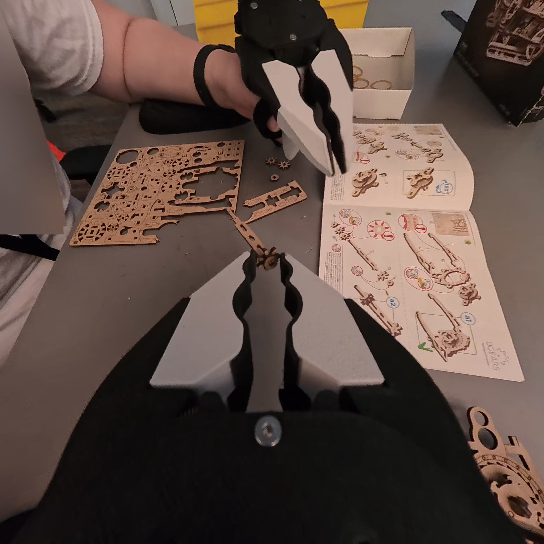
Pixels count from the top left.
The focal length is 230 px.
the slotted wooden rod @ (246, 232) / pixel (152, 324) distance	11.8 centimeters
pixel (152, 324) observed depth	20.0 centimeters
depth at the slotted wooden rod @ (246, 232)	17.1 centimeters
the grey counter @ (147, 294) camera distance	21.5 centimeters
pixel (272, 245) or the punched-out wooden sheet @ (147, 191) nearer camera	pixel (272, 245)
